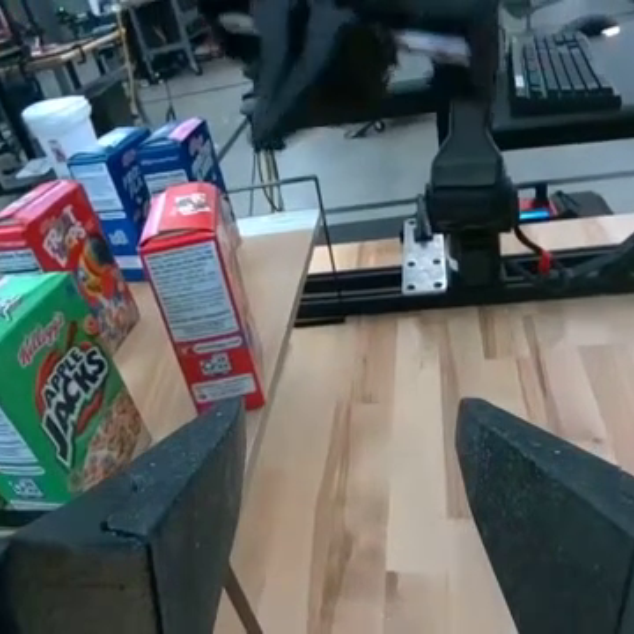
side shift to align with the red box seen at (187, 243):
Left 6.8 cm.
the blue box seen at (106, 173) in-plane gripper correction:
Left 17.1 cm / up 1.1 cm.
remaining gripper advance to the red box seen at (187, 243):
18.7 cm.
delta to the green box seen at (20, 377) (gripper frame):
Left 13.5 cm / down 5.4 cm / forward 13.1 cm.
